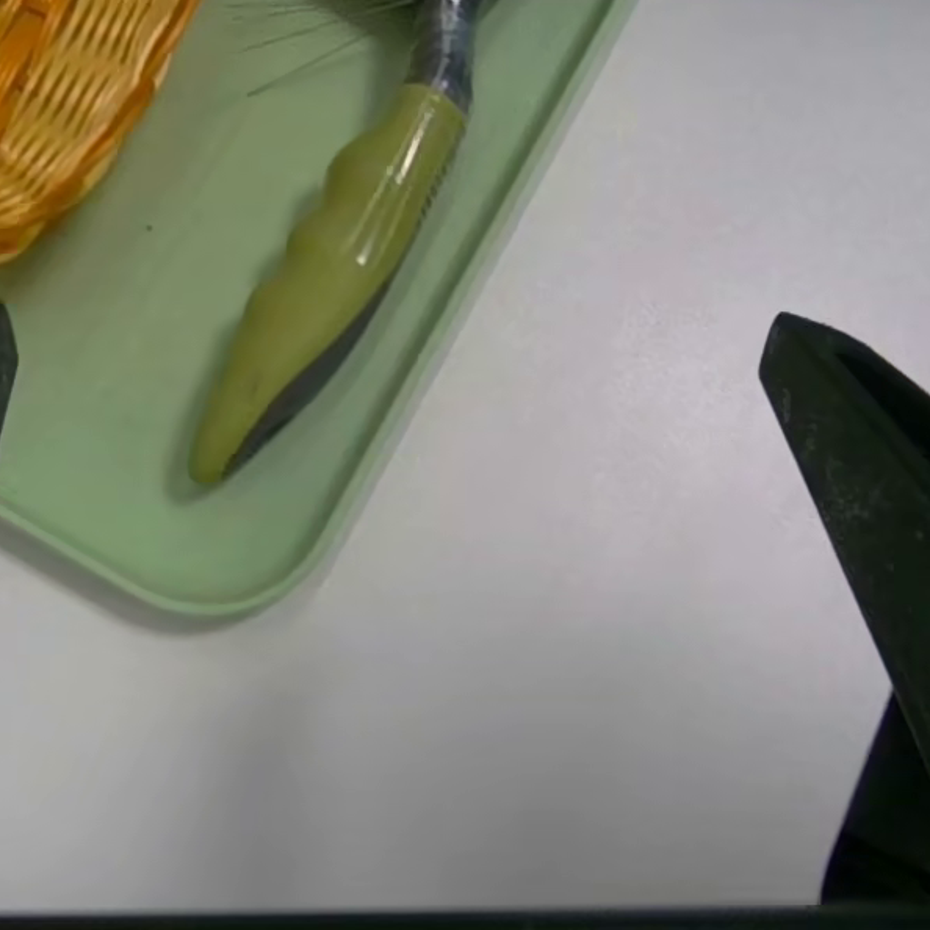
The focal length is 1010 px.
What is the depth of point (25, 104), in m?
0.275
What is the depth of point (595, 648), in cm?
25.2
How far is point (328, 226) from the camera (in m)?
0.252
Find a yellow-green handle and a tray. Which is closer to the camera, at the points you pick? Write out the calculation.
Yellow-green handle: pixel (313, 301), depth: about 24.7 cm
Tray: pixel (126, 290), depth: about 27.6 cm
Comparison: 24.7 < 27.6
Answer: yellow-green handle
